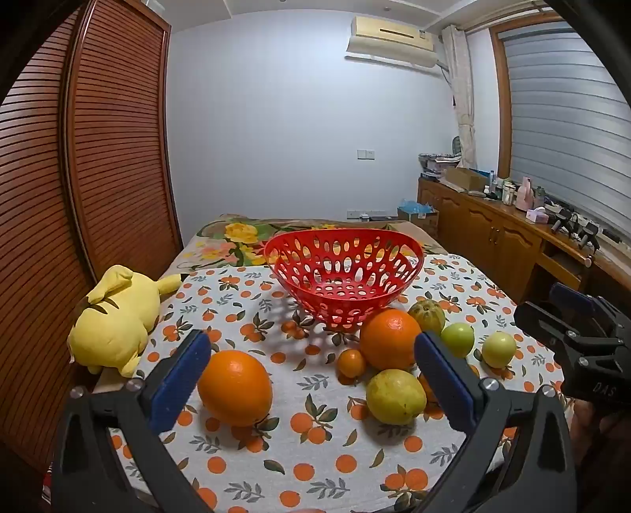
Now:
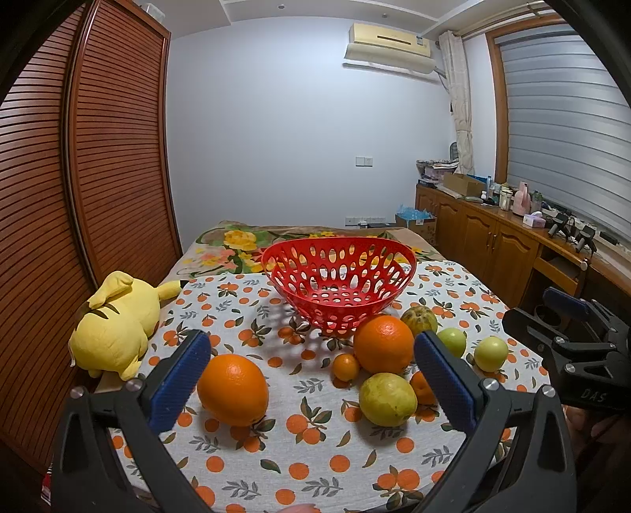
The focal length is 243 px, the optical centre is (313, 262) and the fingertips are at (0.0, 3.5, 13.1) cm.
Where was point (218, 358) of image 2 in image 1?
[219, 354]
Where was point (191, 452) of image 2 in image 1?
[191, 452]
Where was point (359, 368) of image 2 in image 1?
[365, 364]
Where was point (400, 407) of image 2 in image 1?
[409, 404]
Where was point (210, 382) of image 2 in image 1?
[211, 380]
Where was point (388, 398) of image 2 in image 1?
[397, 396]
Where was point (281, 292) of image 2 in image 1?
[284, 285]
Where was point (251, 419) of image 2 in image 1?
[253, 418]
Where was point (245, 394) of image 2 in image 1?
[247, 393]
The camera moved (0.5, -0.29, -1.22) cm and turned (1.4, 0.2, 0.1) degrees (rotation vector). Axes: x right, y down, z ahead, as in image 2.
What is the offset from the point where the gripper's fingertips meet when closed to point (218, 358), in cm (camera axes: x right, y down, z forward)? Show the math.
Match in image 1: (219, 354)
Lens distortion: too large to triangulate
Depth ≈ 22.6 cm
Right of the camera ≈ -9.9 cm
Down from the camera ≈ 10.0 cm
From the fingertips = (right, down, depth) - fingertips = (-9.9, 10.0, 22.6) - (0.0, 3.5, 13.1) = (-9.9, 6.5, 9.5) cm
Would the fingertips close on that exact spot? no
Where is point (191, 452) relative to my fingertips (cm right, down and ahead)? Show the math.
Match in image 1: (191, 452)
Lens distortion: large, but it has little effect on this depth
Corrected for the turn = (191, 452) rotated by (-1.4, -0.2, -0.1) degrees = (188, 462)
Shift in y = 462 - 452 = 10 px
Pixels from centre = 462 - 262 = 200 px
Depth = (focal length * move down - pixels from centre * move ahead) / shift = (243 * (-0.29) - 200 * (-1.22)) / 10 = (-70.47 - (-244)) / 10 = 173.53 / 10 = 17.4 cm
Right of the camera ≈ -13.1 cm
Down from the camera ≈ 20.3 cm
From the fingertips = (right, down, depth) - fingertips = (-13.1, 20.3, 17.4) - (0.0, 3.5, 13.1) = (-13.1, 16.8, 4.3) cm
Would the fingertips close on that exact spot? no
